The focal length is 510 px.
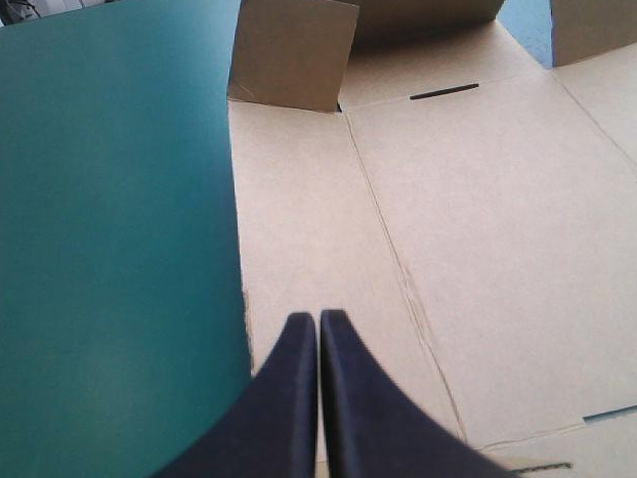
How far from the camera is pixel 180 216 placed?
0.372 meters

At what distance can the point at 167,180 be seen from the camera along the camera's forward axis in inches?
15.72

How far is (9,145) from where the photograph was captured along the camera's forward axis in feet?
1.491

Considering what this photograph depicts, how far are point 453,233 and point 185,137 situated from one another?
0.794 ft

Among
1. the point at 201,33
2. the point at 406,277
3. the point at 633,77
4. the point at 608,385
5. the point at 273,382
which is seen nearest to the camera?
the point at 273,382

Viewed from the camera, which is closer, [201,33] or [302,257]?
[302,257]

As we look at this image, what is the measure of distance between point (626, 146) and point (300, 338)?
357 mm

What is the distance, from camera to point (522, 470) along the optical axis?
9.39 inches

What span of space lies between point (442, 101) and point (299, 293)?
0.720ft

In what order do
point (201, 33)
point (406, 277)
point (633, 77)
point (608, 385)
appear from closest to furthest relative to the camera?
point (608, 385) → point (406, 277) → point (633, 77) → point (201, 33)

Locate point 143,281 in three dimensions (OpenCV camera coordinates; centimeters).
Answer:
(-11.5, 2.8, 33.5)

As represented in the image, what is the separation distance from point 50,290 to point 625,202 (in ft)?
1.250

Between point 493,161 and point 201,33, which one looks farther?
point 201,33

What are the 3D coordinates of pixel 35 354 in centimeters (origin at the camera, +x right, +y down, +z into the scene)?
(-17.0, 6.9, 30.8)

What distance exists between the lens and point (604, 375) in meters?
0.263

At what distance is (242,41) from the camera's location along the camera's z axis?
0.402 metres

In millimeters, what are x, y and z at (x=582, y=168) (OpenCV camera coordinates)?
(184, -50, 357)

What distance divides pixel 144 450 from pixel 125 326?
8.0 cm

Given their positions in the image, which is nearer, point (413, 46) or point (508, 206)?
point (508, 206)

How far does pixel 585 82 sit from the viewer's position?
420mm

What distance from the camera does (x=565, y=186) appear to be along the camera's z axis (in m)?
0.348

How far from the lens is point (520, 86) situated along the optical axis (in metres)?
0.427

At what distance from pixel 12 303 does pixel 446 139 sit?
0.328 meters
